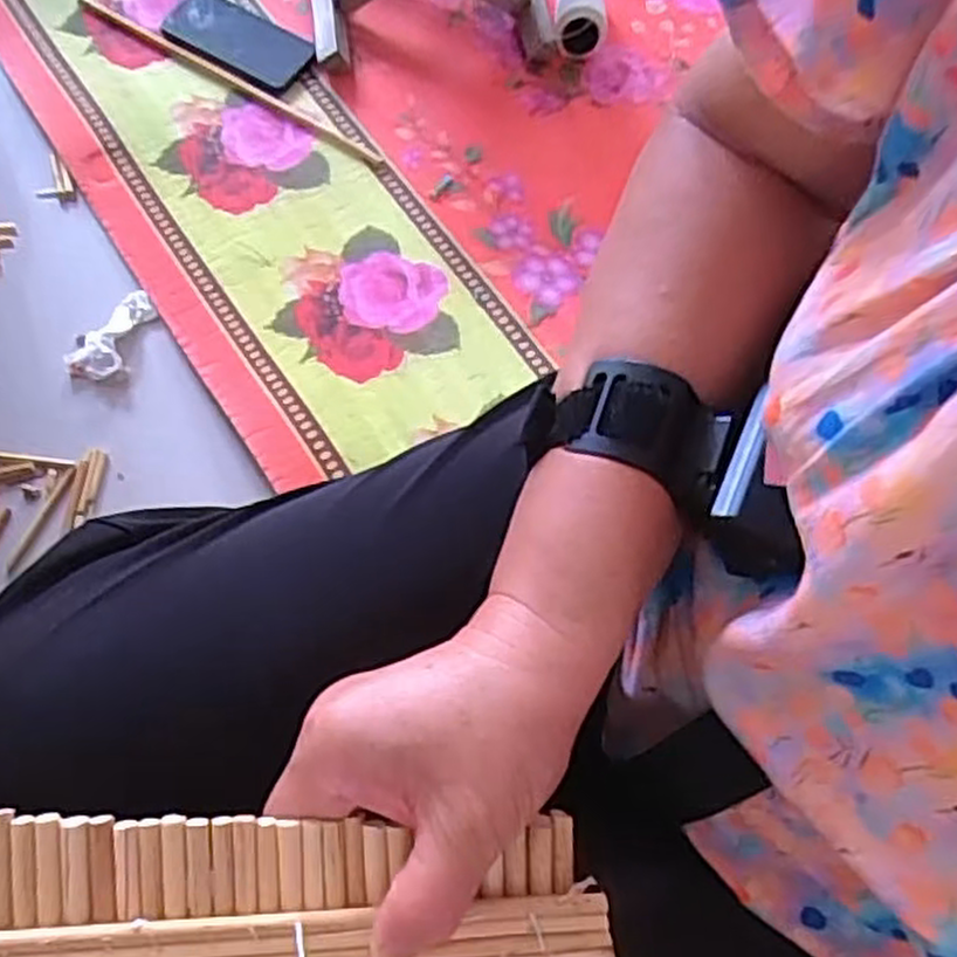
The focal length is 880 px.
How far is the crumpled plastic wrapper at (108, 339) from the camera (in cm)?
81.6
